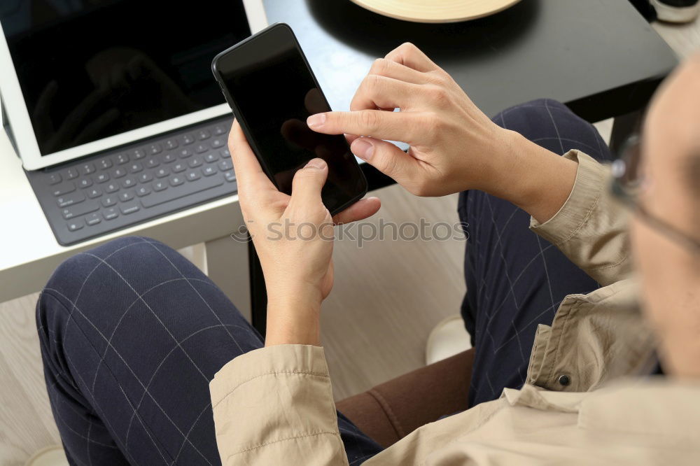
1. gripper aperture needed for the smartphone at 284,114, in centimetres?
Just about 7.5 centimetres.
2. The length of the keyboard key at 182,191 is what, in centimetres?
Around 7.9 centimetres long.
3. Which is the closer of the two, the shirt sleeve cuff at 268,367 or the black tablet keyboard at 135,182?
The shirt sleeve cuff is nearer the lens.
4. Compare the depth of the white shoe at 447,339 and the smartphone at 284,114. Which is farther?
The white shoe is further away.
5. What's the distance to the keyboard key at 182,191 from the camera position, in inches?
Estimated at 39.6 inches.
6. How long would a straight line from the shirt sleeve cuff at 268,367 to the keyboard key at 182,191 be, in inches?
About 10.2 inches.
